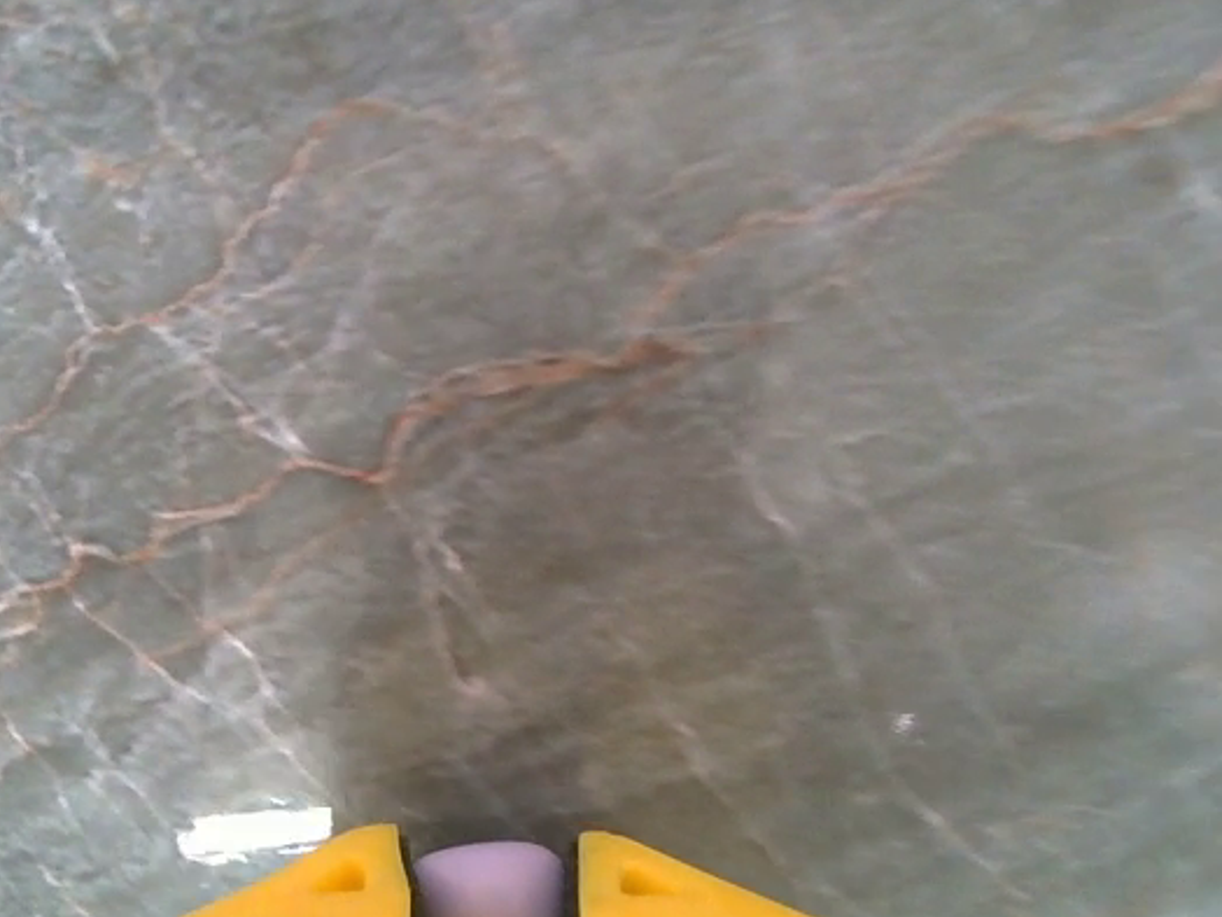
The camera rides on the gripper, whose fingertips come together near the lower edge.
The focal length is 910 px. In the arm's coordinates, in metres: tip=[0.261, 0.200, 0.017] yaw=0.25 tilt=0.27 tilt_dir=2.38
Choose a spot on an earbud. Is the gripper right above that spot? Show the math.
Earbud: pixel (493, 908)
Where the gripper would land: (507, 881)
Gap right in the picture: about 0.000 m
Gap up in the picture: about -0.001 m
Picture right, in the arm's axes = (cos(yaw), sin(yaw)) = (cos(0.25), sin(0.25)) = (0.969, 0.247)
Picture up, in the arm's axes = (-sin(yaw), cos(yaw)) = (-0.247, 0.969)
Move = gap right * picture right + gap up * picture up = 0.000 * (0.969, 0.247) + (-0.001) * (-0.247, 0.969) = (0.000, -0.001) m
Goal = tip + move = (0.261, 0.200) + (0.000, -0.001) = (0.261, 0.199) m
Distance to move = sqrt(0.000^2 + (-0.001)^2) = 0.001 m
Lined up (within 0.02 m)? 0.001 < 0.02, so yes
